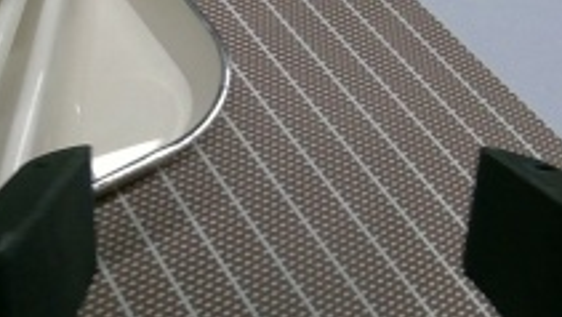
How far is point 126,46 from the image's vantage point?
17.3 centimetres

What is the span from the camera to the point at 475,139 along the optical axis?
183mm

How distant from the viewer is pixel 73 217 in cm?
8.5

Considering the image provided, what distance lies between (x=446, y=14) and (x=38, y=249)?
0.178m

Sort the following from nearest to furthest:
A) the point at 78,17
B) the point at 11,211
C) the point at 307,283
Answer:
the point at 11,211 → the point at 307,283 → the point at 78,17

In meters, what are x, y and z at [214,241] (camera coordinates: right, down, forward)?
(-0.017, 0.021, 0.148)

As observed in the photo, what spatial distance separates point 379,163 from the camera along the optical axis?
17.1cm

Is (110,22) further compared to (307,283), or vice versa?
(110,22)

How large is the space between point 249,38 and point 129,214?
0.238 feet

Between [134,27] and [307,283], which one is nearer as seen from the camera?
[307,283]

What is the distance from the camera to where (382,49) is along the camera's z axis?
196 millimetres

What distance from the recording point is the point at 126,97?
6.43 inches

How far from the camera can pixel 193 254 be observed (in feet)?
0.477

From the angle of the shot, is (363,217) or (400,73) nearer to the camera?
(363,217)

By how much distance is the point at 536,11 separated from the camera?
22.2cm

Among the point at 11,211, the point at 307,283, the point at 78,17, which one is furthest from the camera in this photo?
the point at 78,17

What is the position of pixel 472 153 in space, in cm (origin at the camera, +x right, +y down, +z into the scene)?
(5.7, -0.2, 18.0)

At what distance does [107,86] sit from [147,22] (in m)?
0.027

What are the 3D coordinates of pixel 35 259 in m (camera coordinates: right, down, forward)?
(-0.032, 0.013, 0.072)

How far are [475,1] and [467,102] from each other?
5.1 centimetres

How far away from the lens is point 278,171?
16.3 centimetres

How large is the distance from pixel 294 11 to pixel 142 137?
7.3cm
